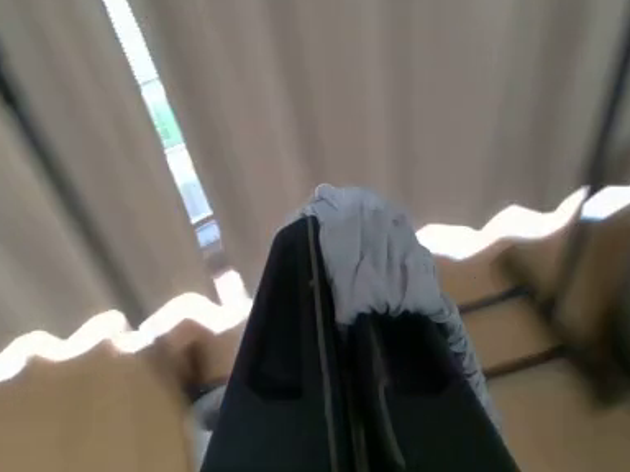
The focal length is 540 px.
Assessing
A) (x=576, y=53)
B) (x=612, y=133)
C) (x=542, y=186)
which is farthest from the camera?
(x=542, y=186)

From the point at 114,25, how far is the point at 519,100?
74.7 centimetres

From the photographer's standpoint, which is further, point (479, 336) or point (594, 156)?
point (479, 336)

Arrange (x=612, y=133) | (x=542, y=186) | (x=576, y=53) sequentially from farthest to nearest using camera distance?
(x=542, y=186), (x=576, y=53), (x=612, y=133)

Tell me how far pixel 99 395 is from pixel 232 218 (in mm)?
496

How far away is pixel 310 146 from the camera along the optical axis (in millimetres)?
1028

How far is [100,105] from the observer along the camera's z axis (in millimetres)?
884

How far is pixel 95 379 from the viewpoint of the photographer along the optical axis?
117.1 cm

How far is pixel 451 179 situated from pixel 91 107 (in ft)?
2.392

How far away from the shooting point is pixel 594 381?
1.019 m

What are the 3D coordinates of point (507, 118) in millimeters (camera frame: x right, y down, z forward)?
(378, -231, 1083)

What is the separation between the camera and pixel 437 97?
3.351 feet

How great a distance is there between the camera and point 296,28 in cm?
87.9

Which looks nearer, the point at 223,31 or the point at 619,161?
the point at 223,31

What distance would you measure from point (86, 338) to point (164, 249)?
1.070 feet

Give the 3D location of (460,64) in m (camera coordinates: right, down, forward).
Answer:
(0.258, -0.306, 0.983)

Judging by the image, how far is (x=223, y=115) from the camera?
0.951m

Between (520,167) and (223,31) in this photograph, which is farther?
(520,167)

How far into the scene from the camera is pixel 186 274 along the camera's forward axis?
1.172 m

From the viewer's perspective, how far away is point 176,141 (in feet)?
3.099

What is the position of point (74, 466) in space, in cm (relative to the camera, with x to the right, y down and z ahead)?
(-48.8, 46.8, 103.6)

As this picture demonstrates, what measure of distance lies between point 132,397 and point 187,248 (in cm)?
35.0

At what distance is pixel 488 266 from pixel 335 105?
54.5 centimetres
